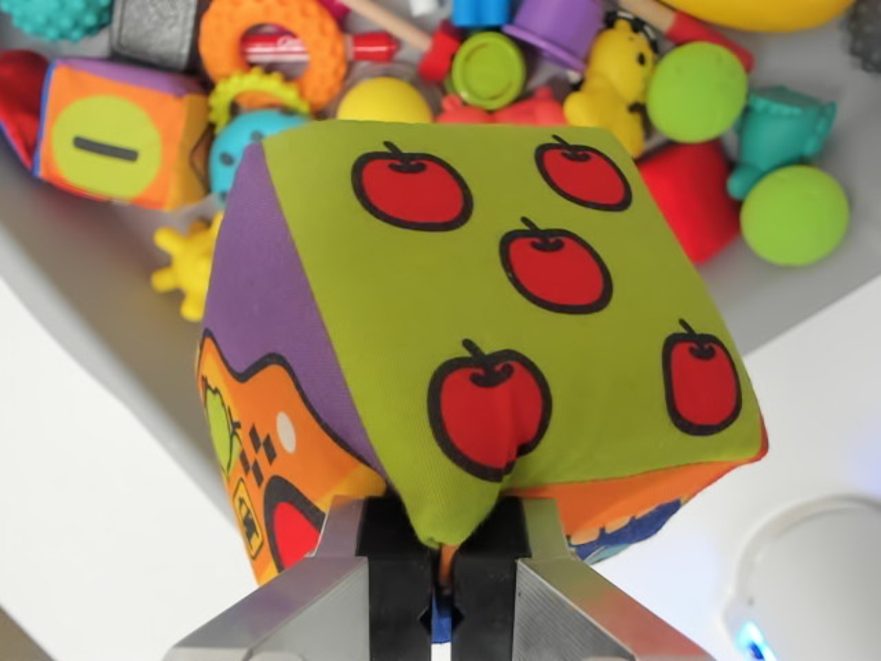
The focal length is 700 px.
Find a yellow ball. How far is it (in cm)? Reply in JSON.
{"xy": [377, 99], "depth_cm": 42.7}
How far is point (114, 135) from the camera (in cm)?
41.6
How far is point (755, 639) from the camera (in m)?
0.582
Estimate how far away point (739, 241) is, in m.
0.480
